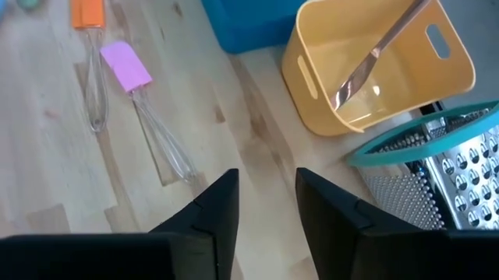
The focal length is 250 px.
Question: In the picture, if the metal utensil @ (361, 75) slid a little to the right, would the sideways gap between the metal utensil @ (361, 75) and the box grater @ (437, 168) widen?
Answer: no

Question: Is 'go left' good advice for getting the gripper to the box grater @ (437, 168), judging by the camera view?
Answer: no

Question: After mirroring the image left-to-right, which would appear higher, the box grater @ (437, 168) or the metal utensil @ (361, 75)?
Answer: the metal utensil

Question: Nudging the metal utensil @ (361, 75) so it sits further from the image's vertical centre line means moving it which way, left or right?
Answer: right

